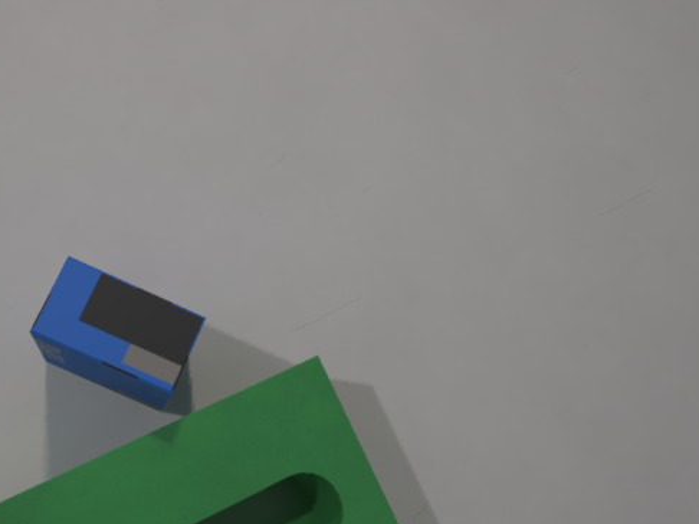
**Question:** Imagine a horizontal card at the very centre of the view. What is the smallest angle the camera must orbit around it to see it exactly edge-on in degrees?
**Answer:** Approximately 67°

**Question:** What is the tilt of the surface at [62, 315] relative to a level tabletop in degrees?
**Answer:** Approximately 0°

